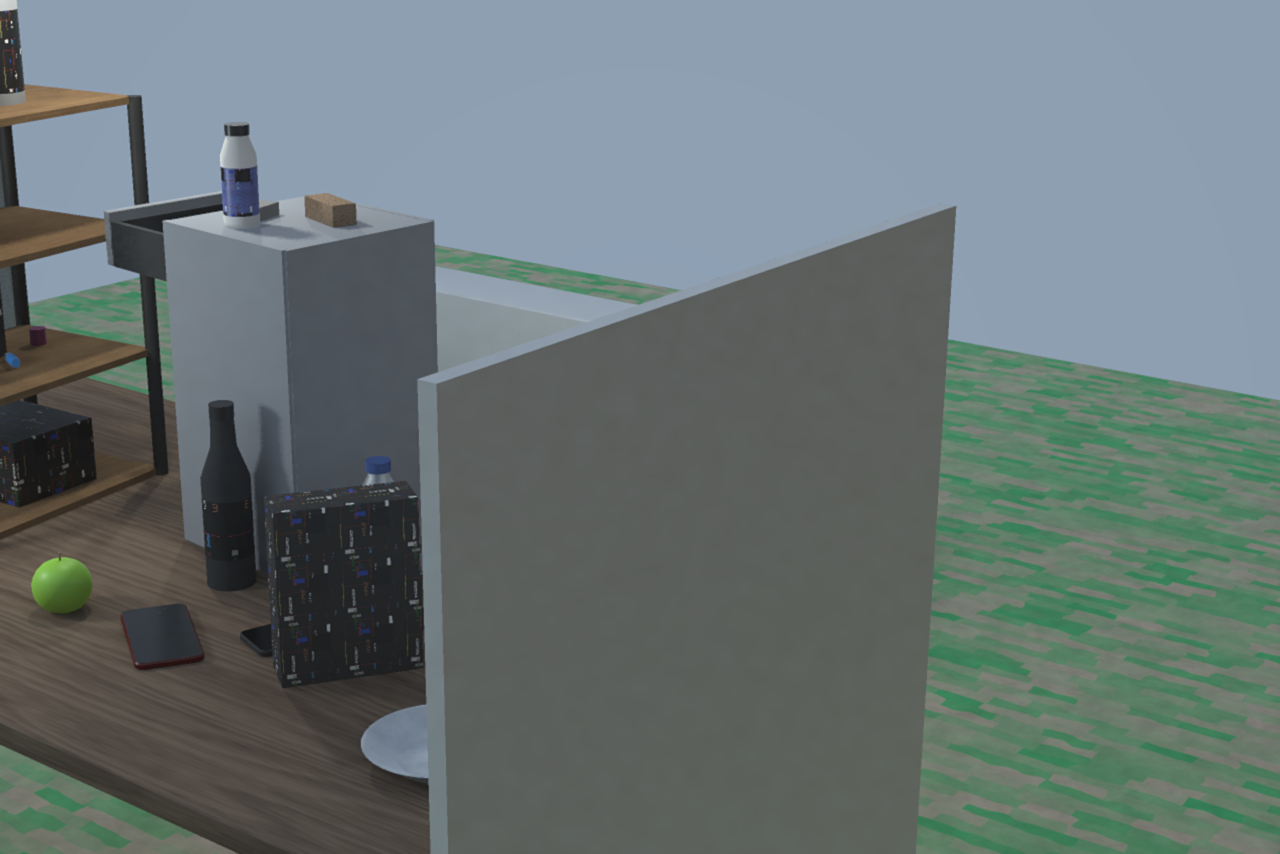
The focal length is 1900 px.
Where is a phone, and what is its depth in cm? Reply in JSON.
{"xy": [161, 636], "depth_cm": 217.1}
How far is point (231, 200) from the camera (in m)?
2.299
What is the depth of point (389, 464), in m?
2.228
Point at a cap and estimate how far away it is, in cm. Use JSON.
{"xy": [37, 335], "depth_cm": 266.2}
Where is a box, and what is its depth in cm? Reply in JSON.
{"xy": [330, 210], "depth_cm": 231.8}
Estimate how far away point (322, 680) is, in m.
2.078
